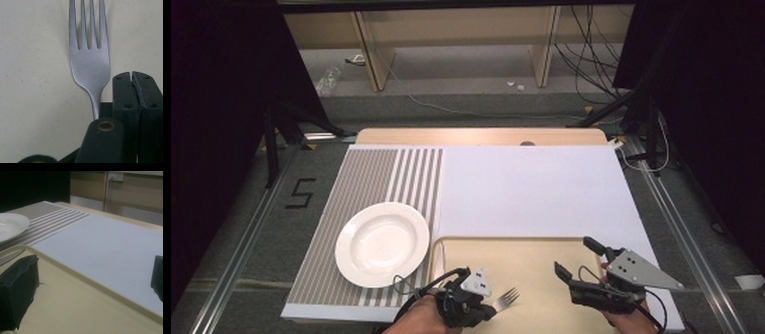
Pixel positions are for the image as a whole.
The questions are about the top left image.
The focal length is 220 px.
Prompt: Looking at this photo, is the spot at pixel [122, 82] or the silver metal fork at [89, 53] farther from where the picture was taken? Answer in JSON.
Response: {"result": "silver metal fork at [89, 53]"}

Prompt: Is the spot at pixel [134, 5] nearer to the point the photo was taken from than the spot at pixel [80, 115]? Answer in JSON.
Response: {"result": false}

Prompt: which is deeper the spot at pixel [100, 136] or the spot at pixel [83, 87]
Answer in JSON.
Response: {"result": "spot at pixel [83, 87]"}

